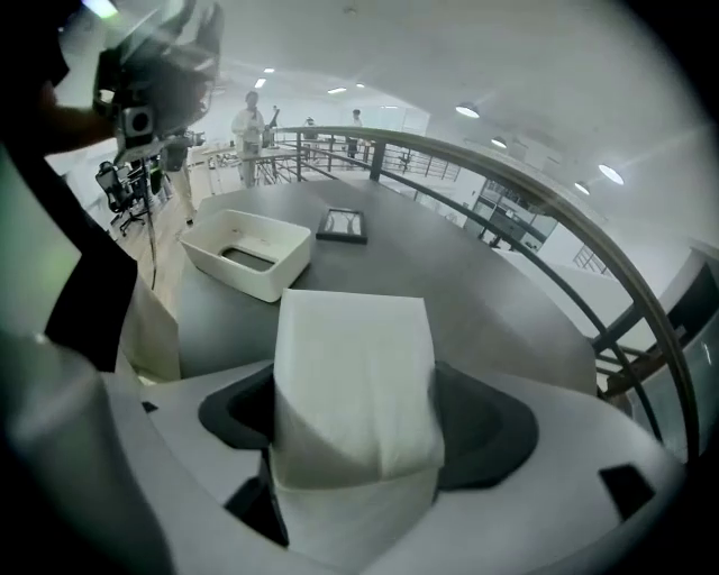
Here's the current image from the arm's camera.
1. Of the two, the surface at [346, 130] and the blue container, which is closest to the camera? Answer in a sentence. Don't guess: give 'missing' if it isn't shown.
missing
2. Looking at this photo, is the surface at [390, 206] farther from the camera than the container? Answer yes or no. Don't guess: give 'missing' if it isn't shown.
Yes.
